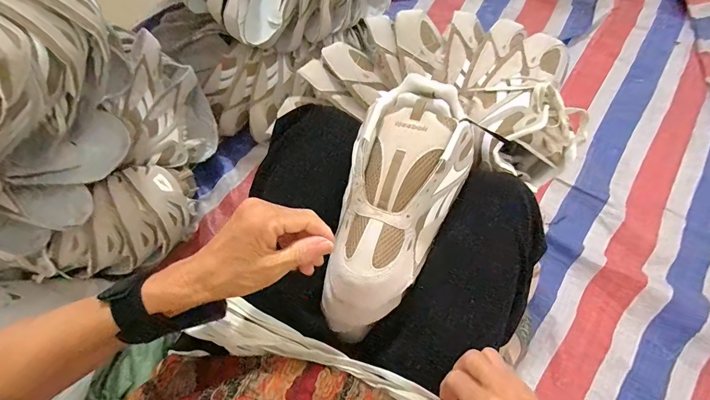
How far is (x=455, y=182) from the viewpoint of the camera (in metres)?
0.38

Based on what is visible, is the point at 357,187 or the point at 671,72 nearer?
the point at 357,187

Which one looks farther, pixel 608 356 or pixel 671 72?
pixel 671 72

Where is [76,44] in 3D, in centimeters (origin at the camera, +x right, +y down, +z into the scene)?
(-34.6, -19.3, 44.0)

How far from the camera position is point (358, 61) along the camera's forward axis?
542 mm

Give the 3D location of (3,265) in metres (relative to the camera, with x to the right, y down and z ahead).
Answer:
(-0.576, 0.107, 0.580)

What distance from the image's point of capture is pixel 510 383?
294mm

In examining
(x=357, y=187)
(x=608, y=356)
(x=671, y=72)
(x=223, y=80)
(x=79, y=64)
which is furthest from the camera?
(x=671, y=72)

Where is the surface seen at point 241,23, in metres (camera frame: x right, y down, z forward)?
(-0.236, -0.365, 0.735)

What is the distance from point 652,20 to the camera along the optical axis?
952mm

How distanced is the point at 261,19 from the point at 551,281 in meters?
0.80

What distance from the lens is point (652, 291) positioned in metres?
0.66

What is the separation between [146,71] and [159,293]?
53.3 cm

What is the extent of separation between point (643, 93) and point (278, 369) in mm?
1027

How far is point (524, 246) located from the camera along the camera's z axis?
18.71 inches

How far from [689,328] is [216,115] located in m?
1.02

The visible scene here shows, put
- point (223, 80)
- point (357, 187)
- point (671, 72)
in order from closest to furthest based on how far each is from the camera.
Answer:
point (357, 187)
point (223, 80)
point (671, 72)

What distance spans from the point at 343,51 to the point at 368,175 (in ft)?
0.87

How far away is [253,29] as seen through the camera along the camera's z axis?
0.74m

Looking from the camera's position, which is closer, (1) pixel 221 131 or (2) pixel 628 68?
(1) pixel 221 131

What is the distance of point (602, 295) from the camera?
0.69 m

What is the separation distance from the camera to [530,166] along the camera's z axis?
55.5cm

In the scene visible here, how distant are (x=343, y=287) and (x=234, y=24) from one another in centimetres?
54.7
